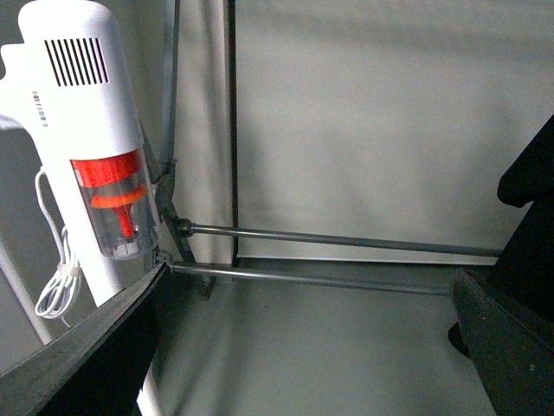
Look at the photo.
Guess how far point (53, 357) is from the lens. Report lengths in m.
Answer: 0.064 m
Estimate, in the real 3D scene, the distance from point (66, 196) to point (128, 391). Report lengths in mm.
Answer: 434 mm
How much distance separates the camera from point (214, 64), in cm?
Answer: 115.3 cm
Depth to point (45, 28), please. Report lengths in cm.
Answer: 34.3 cm
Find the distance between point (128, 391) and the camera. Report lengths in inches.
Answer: 3.1 in
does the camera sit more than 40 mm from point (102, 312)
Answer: yes
